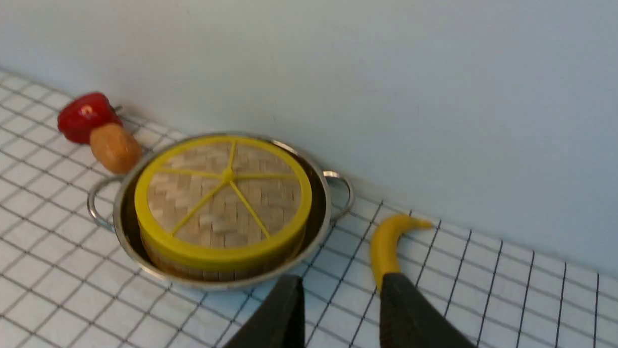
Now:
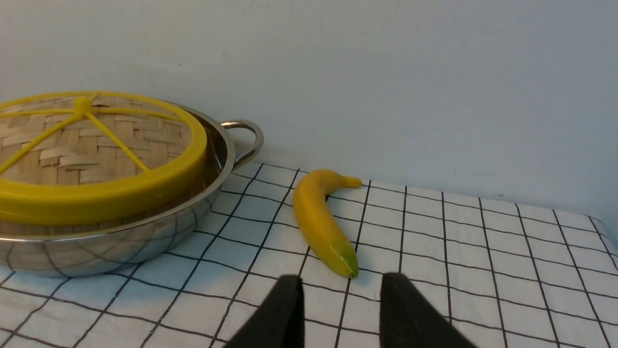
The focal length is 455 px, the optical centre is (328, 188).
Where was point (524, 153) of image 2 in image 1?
[580, 227]
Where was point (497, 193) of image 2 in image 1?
[550, 250]
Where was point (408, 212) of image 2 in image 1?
[465, 261]
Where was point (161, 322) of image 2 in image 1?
hidden
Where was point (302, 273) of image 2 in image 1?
[368, 310]
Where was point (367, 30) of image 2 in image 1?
[453, 116]
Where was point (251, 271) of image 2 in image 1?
[331, 302]
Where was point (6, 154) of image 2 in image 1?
[178, 216]
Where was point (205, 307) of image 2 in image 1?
hidden
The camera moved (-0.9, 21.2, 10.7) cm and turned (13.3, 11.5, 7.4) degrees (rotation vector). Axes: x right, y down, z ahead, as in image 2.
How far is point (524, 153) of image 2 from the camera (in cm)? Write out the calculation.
Match in image 1: (580, 227)
Lens distortion: small
With the camera's turn undone = (580, 227) rotated by (-13.3, -11.5, -7.4) degrees = (488, 303)
Disparity in y = 303 - 153 = 150 px
Pixels from centre = 303 - 188 = 115 px
Depth = (focal length * move down - pixels from centre * move ahead) / disparity = (455 * 21.2 - 115 * 10.7) / 150 = (9646 - 1230.5) / 150 = 8415.5 / 150 = 56.1 cm
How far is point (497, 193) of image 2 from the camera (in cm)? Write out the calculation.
Match in image 1: (550, 250)
Lens distortion: small
With the camera's turn undone = (550, 250) rotated by (-13.3, -11.5, -7.4) degrees = (466, 330)
Disparity in y = 330 - 193 = 137 px
Pixels from centre = 330 - 188 = 142 px
Depth = (focal length * move down - pixels from centre * move ahead) / disparity = (455 * 21.2 - 142 * 10.7) / 137 = (9646 - 1519.4) / 137 = 8126.6 / 137 = 59.3 cm
